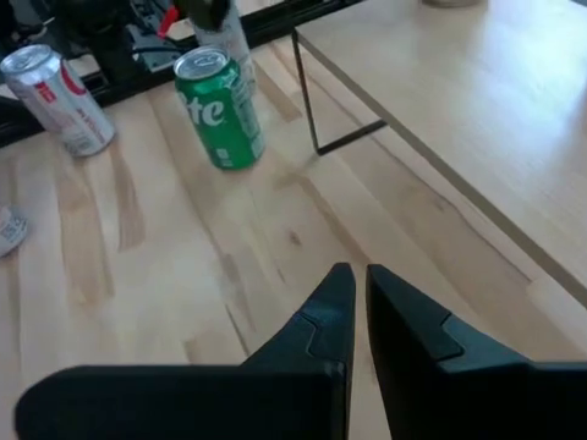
deeper of the spot at pixel (11, 110) and the spot at pixel (126, 221): The spot at pixel (11, 110).
sensor-to-spot at pixel (303, 203) distance: 41 centimeters.
larger camera distance the spot at pixel (344, 243) or the spot at pixel (78, 113): The spot at pixel (78, 113).
Euclidean distance the spot at pixel (344, 243) to the spot at pixel (401, 210): 7 centimeters.
lens-to-spot at pixel (401, 210) distance: 38 centimeters.
measured depth of the spot at pixel (251, 23): 65 centimeters.
